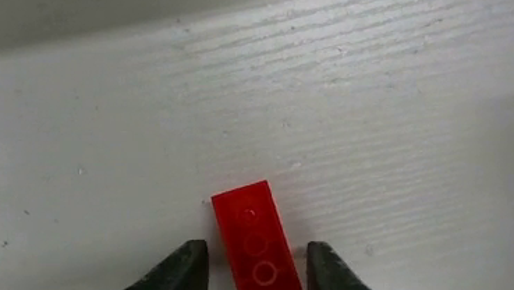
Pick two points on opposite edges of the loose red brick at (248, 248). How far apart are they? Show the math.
Real size ≈ 1.7 cm
Opposite edges: (226, 256), (286, 236)
Size in the image = sqrt((286 - 226)^2 + (256 - 236)^2) = 63 px
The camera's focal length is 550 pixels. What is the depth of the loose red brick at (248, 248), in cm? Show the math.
Distance = focal length * real size / size in the image = 550 * 1.7 / 63 = 14.8 cm
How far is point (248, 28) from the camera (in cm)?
15.2
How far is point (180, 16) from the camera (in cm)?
15.0
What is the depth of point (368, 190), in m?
0.158
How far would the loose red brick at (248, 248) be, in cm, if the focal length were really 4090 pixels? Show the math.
Distance = focal length * real size / size in the image = 4090 * 1.7 / 63 = 110.4 cm
